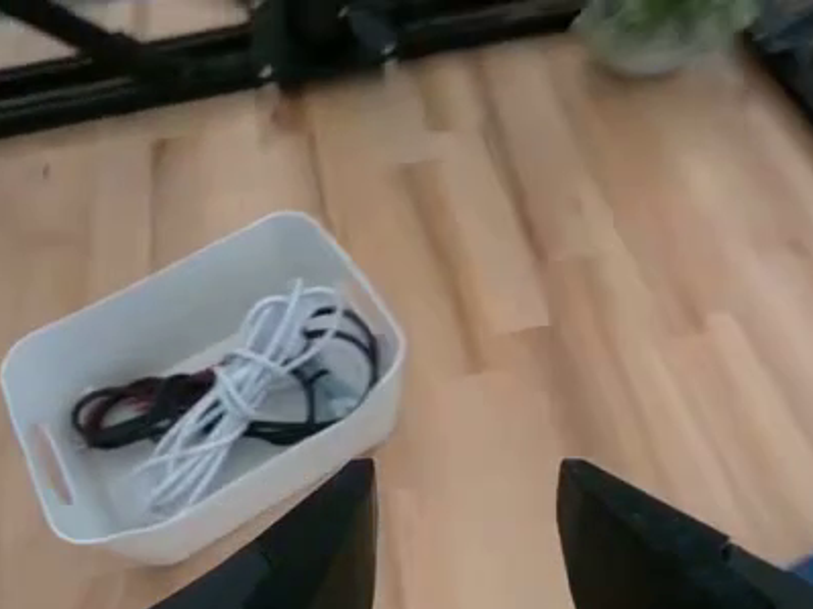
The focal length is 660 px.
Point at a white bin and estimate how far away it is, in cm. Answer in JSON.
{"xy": [161, 326], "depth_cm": 42.2}
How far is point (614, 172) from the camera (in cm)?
51.8
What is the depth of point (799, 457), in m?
0.394
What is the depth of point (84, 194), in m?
0.530
